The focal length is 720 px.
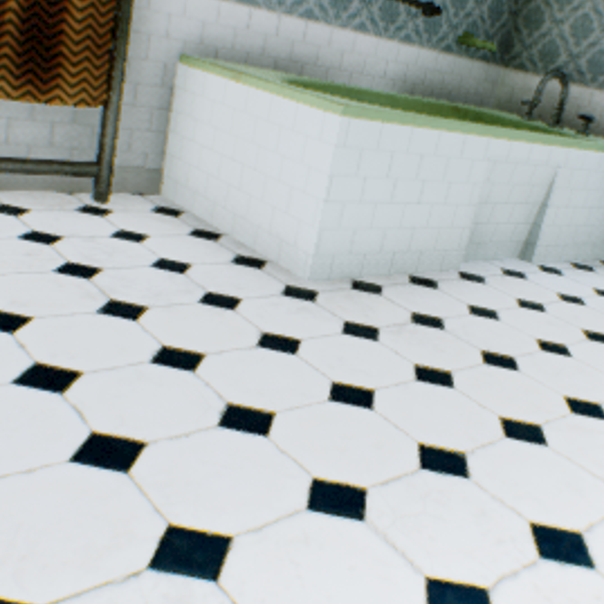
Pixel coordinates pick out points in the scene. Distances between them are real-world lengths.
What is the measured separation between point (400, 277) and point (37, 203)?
1.89 metres

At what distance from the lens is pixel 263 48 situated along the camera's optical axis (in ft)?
14.6

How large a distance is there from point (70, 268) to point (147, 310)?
48 cm

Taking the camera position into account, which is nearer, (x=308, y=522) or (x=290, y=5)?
(x=308, y=522)

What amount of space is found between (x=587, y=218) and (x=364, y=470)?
3484mm

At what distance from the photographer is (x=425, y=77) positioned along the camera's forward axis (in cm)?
536

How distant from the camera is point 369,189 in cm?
340

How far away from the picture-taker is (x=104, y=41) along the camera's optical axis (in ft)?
11.9

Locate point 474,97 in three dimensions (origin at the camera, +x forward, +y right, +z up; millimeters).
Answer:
(5790, 1461, 1724)

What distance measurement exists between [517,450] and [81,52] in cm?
278

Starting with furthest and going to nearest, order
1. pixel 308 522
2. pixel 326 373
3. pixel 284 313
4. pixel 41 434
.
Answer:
pixel 284 313, pixel 326 373, pixel 41 434, pixel 308 522

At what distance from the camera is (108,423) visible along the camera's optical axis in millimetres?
2004

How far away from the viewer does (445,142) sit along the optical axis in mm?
3600

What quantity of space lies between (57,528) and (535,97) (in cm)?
461

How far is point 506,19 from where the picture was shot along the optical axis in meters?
5.65

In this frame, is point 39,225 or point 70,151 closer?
point 39,225

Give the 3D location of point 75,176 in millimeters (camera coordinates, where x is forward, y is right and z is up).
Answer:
(3887, -1166, 676)

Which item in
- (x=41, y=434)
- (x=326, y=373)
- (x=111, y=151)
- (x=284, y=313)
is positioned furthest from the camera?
(x=111, y=151)

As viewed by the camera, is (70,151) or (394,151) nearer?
(394,151)

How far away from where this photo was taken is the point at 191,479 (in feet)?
6.00

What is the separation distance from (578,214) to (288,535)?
12.2 feet

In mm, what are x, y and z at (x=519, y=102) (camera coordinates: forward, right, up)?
(5751, 1835, 1685)

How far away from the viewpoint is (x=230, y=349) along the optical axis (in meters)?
2.56
